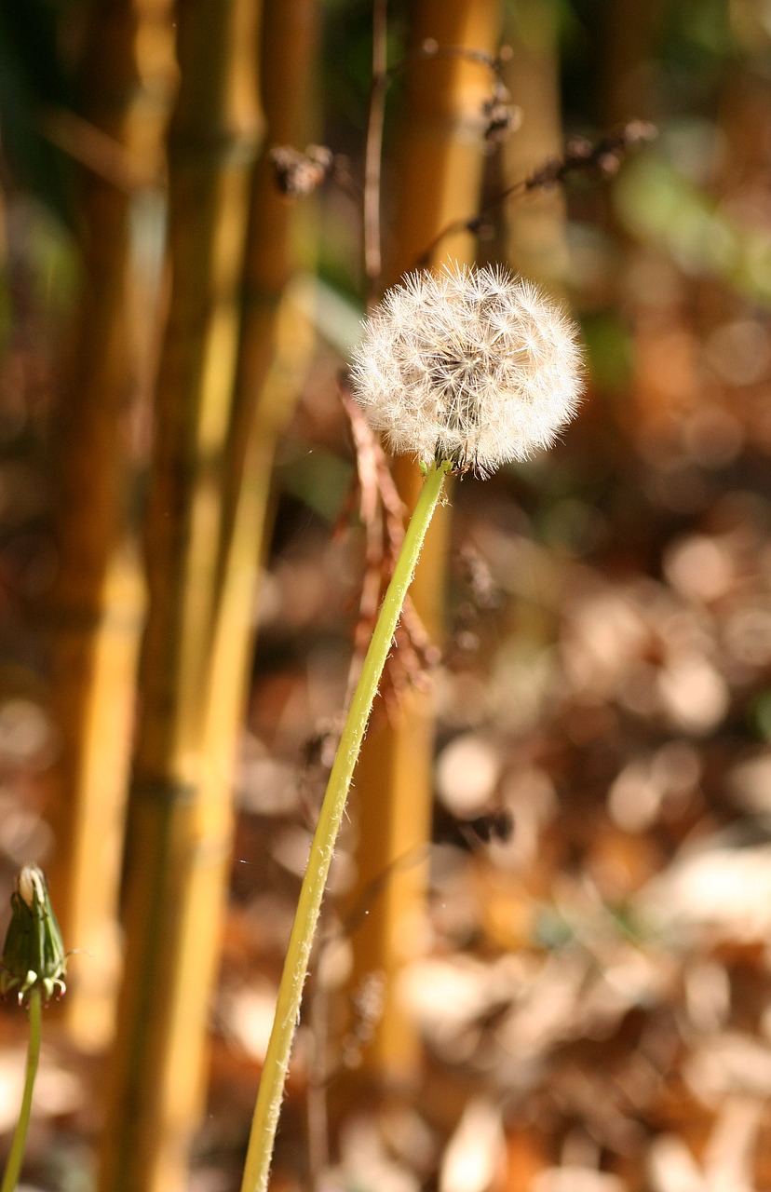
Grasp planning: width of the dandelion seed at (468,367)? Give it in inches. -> ~1.7 in
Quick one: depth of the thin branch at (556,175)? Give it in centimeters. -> ~38.9 cm
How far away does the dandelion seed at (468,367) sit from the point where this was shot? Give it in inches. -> ~12.3 in
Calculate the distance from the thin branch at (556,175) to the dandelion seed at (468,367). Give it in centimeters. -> ~9.5 cm
